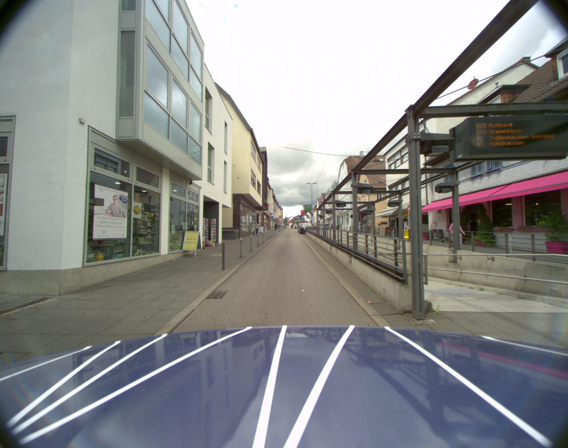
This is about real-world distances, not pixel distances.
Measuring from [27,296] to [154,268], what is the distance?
3083 millimetres

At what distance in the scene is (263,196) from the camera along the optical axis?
2841cm

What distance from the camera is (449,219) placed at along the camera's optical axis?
50.1 ft

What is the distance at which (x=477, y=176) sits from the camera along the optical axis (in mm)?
12733

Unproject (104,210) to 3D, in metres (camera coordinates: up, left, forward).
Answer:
(0.42, 4.73, 5.22)

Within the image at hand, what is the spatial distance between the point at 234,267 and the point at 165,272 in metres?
2.26

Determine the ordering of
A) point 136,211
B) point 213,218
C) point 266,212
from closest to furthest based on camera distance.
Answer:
1. point 136,211
2. point 213,218
3. point 266,212

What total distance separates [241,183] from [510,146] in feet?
61.1

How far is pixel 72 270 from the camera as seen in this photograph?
4.44 m

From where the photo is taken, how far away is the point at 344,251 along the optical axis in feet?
22.2

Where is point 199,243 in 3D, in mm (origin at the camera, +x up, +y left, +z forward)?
(-892, 4511, 10544)

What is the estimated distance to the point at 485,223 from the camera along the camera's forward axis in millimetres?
12020

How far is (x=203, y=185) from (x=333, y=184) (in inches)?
2083

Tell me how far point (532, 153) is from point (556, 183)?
9.00 m

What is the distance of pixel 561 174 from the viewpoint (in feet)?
27.7

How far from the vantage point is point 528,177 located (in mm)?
10010

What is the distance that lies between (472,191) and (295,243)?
11.9 m

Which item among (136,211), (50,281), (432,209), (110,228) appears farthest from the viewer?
(432,209)

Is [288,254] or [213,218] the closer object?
[288,254]

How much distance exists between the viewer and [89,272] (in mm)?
4798

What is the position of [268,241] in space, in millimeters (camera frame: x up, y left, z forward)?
(-1385, 1501, 18586)

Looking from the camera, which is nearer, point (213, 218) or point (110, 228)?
point (110, 228)

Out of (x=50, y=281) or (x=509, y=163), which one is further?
(x=50, y=281)
